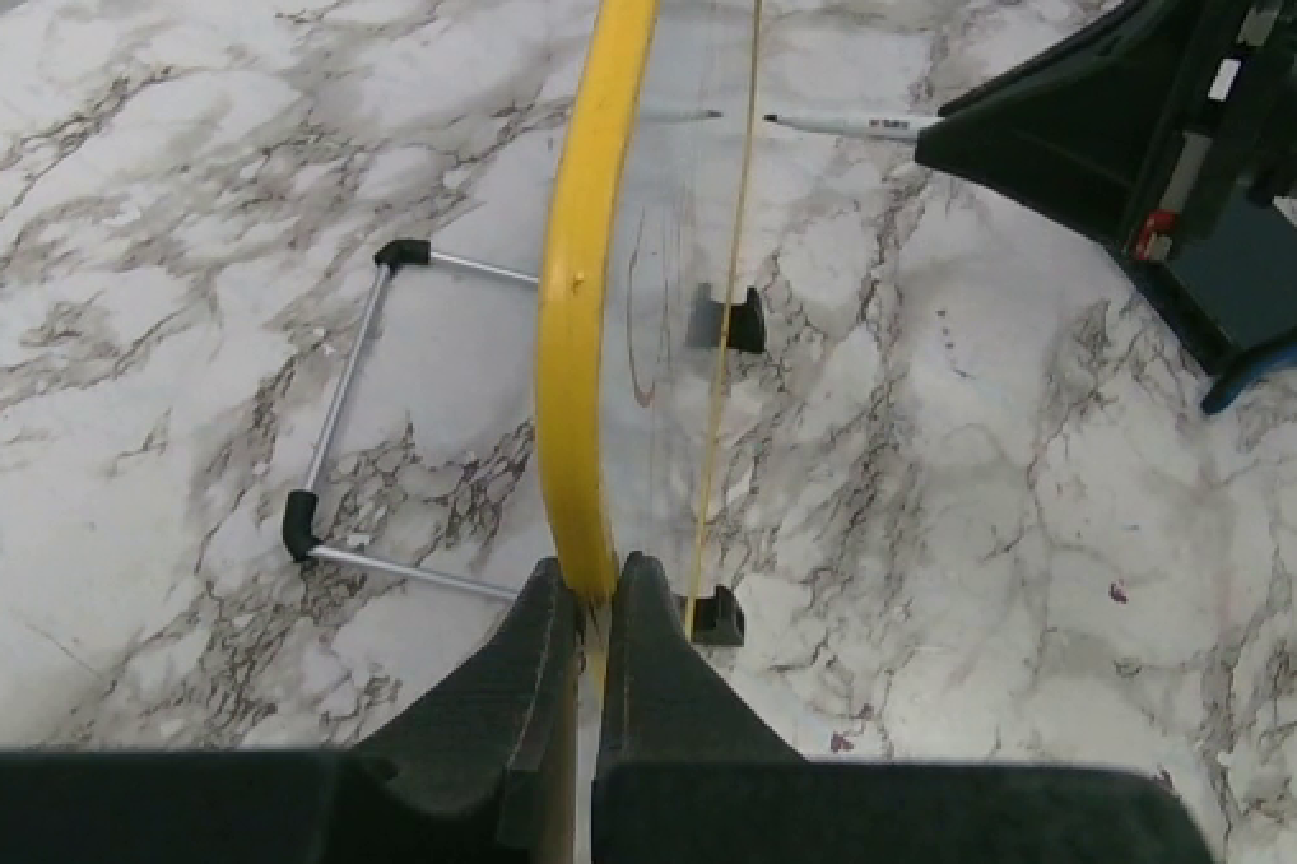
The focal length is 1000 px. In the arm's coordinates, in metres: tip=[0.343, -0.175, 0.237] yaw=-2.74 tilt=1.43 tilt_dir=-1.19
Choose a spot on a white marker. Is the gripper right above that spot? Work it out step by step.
White marker: at (870, 123)
Spot straight below the gripper: (509, 851)
Error right in the picture ≈ 0.110 m
Error up in the picture ≈ 0.244 m
Picture right, in the arm's axes = (cos(yaw), sin(yaw)) = (cos(-2.74), sin(-2.74)) = (-0.920, -0.391)
Picture up, in the arm's axes = (-sin(yaw), cos(yaw)) = (0.391, -0.920)
Move = error right × picture right + error up × picture up = 0.110 × (-0.920, -0.391) + 0.244 × (0.391, -0.920) = (-0.006, -0.267) m
Target = tip + move = (0.343, -0.175) + (-0.006, -0.267) = (0.337, -0.442) m
Length of the move = √((-0.006)² + (-0.267)²) = 0.267 m
Lined up (within 0.02 m)? 0.267 ≥ 0.02, so no
